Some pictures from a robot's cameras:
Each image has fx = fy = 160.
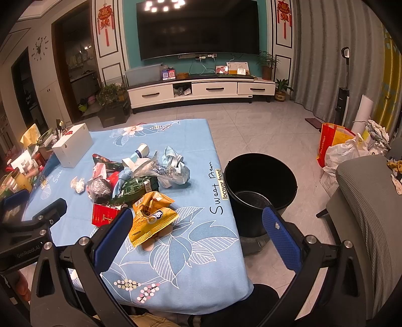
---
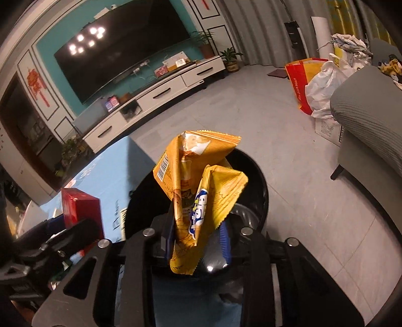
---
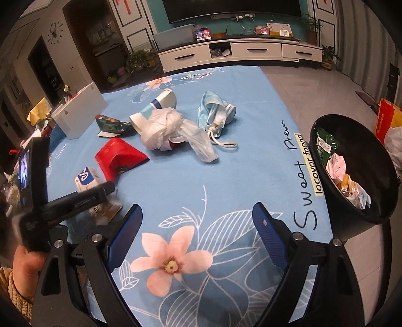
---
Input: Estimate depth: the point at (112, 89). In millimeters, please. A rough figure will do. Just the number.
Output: 2299
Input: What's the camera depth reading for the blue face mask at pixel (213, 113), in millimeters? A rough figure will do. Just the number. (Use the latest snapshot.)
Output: 233
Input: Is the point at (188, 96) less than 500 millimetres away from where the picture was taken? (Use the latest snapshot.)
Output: Yes
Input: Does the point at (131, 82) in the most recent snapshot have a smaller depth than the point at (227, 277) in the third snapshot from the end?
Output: No
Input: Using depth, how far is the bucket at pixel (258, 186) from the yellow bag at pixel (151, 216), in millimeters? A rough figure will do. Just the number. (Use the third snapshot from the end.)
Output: 415
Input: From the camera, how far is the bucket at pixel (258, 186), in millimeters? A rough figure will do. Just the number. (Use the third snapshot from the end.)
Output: 543
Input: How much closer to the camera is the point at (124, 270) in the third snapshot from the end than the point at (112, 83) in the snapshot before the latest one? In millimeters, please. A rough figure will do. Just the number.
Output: 1337
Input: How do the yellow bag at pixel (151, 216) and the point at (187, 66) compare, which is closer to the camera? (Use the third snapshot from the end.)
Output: yellow bag at pixel (151, 216)
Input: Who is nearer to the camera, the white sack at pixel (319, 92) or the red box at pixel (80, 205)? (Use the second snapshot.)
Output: red box
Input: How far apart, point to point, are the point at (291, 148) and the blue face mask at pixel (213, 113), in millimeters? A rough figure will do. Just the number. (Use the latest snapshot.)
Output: 131
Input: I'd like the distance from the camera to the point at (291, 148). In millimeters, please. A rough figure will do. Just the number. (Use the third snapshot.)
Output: 195
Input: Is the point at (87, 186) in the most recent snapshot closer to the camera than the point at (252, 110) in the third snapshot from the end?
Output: Yes
